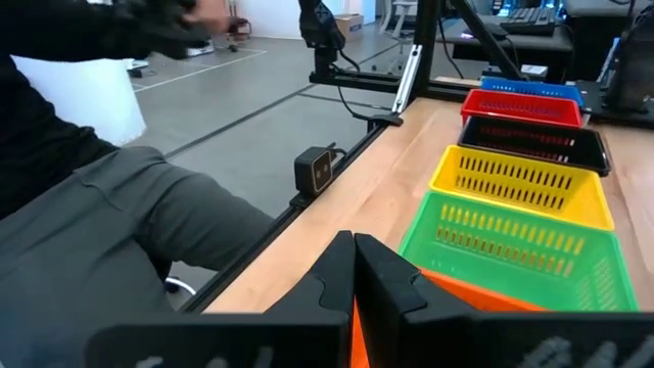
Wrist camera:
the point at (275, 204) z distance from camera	1.69 metres
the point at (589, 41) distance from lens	0.85 metres
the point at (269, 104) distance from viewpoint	2.91 metres
